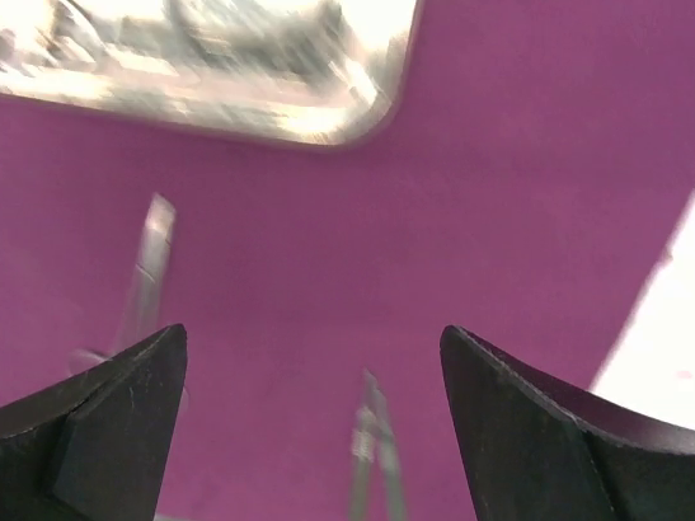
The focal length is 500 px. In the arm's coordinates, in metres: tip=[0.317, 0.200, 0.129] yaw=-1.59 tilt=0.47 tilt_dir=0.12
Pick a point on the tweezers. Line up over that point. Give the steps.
Tweezers: at (374, 435)
Spot straight below the gripper: (330, 222)
Offset right in the picture ≈ 0.029 m
Offset up in the picture ≈ -0.142 m
Picture right, in the arm's axes = (cos(yaw), sin(yaw)) = (cos(-1.59), sin(-1.59)) = (-0.019, -1.000)
Picture up, in the arm's axes = (-sin(yaw), cos(yaw)) = (1.000, -0.019)
Move = offset right × picture right + offset up × picture up = 0.029 × (-0.019, -1.000) + (-0.142) × (1.000, -0.019) = (-0.143, -0.026) m
Goal = tip + move = (0.317, 0.200) + (-0.143, -0.026) = (0.174, 0.174) m
Length of the move = √((-0.143)² + (-0.026)²) = 0.145 m
Lined up before the move (within 0.02 m)? 0.145 ≥ 0.02, so no
